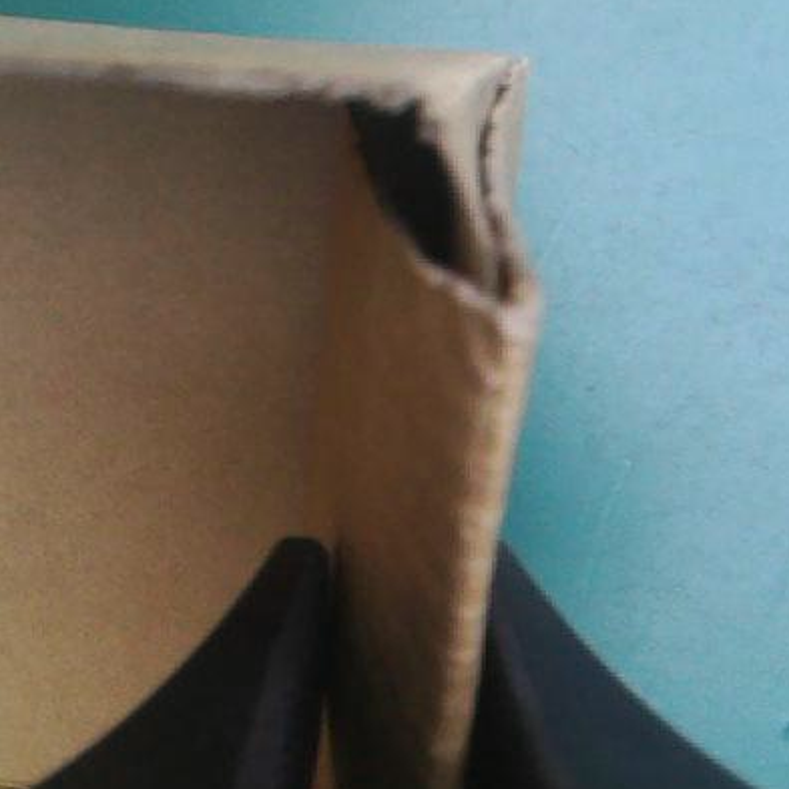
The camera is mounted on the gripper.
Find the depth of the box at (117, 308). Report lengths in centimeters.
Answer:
18.1
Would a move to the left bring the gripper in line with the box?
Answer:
Yes.
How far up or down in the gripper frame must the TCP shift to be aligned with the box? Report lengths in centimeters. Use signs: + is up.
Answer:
+1.7
